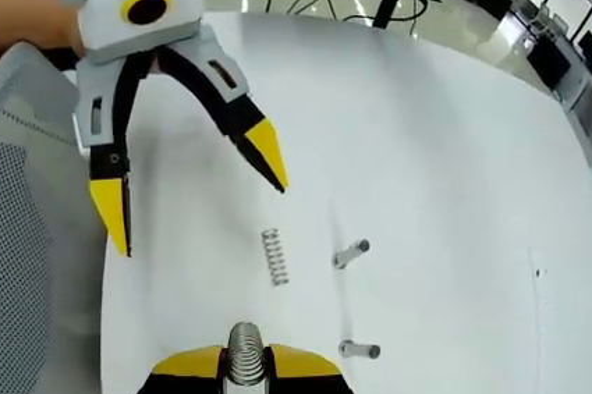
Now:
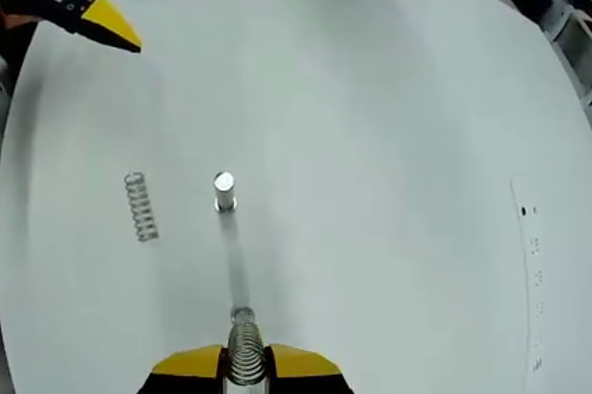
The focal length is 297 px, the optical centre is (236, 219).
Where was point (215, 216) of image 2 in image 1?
[333, 269]
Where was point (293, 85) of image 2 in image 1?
[383, 167]
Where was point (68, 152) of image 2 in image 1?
[200, 200]
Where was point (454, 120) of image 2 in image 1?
[492, 196]
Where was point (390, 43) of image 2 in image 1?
[447, 131]
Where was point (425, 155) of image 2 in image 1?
[472, 226]
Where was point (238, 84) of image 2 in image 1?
[345, 162]
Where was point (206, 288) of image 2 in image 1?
[325, 325]
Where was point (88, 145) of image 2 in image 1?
[221, 197]
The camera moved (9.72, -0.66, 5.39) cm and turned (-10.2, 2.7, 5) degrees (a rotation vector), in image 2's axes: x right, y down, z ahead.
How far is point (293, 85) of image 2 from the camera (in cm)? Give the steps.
Match in image 1: (383, 167)
Lens distortion: too large to triangulate
Estimated depth ~ 24.9 cm
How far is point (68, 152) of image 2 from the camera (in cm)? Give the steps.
Match in image 1: (200, 200)
Lens distortion: too large to triangulate
Estimated depth ~ 23.1 cm
